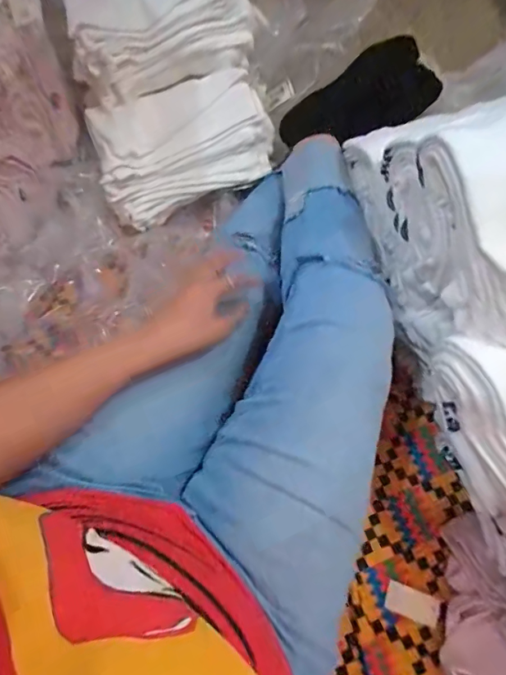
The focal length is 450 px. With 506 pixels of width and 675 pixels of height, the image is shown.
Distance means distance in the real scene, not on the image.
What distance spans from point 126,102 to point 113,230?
7.57 inches

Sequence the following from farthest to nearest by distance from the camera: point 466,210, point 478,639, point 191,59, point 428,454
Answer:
point 191,59
point 428,454
point 478,639
point 466,210

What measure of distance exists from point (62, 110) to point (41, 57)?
0.226ft

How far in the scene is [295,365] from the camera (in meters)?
0.433

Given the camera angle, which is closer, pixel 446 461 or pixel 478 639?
pixel 478 639

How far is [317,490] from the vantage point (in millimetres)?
408

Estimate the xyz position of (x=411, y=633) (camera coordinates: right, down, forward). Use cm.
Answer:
(17.6, 32.8, 51.4)

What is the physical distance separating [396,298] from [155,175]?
0.366 meters

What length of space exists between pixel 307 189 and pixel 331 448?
1.033 feet

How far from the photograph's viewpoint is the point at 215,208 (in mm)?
665

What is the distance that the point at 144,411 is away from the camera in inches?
16.89

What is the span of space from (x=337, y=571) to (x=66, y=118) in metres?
0.686

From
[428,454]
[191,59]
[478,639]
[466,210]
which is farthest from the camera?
[191,59]

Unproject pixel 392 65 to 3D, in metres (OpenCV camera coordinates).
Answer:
(0.200, -0.392, 0.649)

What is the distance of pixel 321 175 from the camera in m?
0.552

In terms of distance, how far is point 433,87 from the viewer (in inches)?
26.73

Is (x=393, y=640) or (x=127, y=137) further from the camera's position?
(x=127, y=137)

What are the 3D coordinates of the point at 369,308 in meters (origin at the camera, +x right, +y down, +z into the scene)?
(0.109, -0.028, 0.431)

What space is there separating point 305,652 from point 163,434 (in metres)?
0.216

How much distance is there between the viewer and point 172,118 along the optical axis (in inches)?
24.98

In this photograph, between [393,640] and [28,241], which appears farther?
[28,241]

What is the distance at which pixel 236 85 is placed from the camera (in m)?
0.619

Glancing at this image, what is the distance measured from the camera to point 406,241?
514 millimetres
